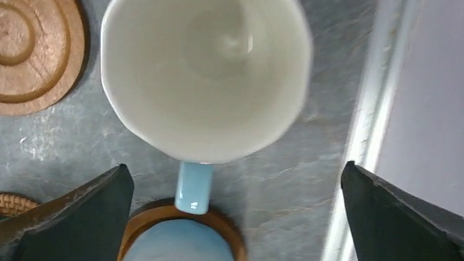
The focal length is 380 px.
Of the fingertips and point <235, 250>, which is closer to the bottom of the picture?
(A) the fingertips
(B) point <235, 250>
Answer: B
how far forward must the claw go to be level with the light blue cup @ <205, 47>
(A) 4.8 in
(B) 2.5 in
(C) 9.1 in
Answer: A
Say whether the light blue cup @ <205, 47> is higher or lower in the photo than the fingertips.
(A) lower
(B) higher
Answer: B
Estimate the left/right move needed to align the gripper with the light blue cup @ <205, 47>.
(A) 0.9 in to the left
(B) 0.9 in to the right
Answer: A
